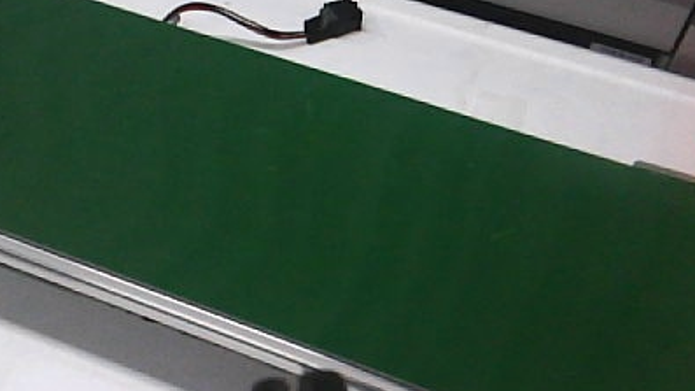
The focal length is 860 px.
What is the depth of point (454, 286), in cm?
34.6
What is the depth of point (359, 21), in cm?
55.6
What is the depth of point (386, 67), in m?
0.535
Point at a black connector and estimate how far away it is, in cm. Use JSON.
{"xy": [340, 18], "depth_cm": 55.0}
